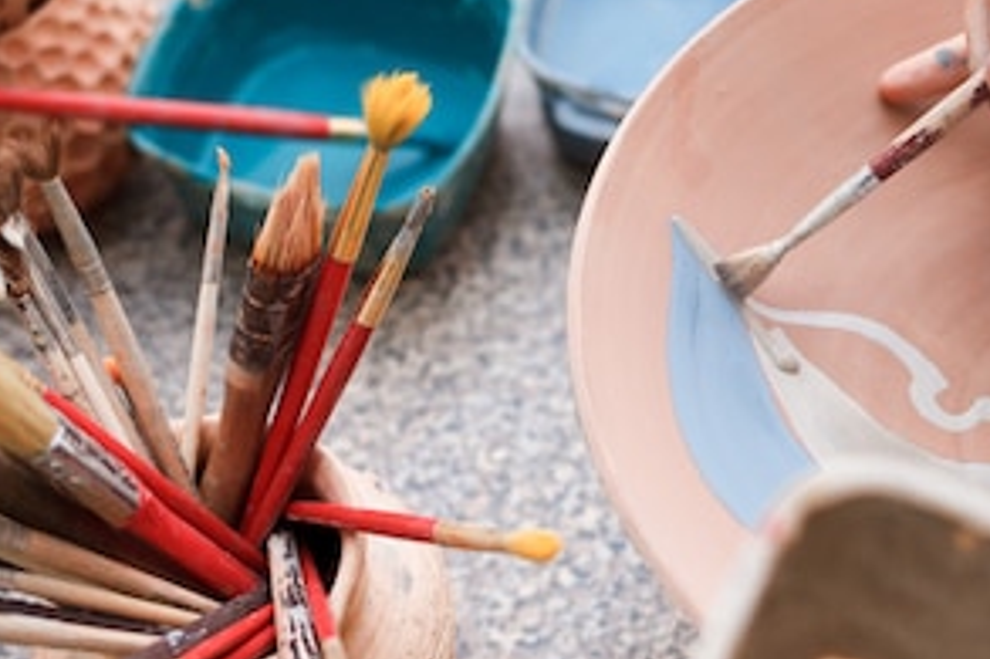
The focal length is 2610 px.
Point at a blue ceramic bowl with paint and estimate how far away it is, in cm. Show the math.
Position in the image: (326, 59)
Edges: (136, 76), (508, 52)
Size in pixels = sqrt((508 - 136)^2 + (76 - 52)^2) = 373 px
Physical size: about 11.1 cm
Depth = focal length * physical size / size in pixels = 2610 * 11.1 / 373 = 77.7 cm
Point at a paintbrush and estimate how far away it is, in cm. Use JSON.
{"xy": [974, 79], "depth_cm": 59.4}
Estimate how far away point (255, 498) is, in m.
0.576
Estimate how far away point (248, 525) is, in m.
0.575
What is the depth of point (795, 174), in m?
0.613
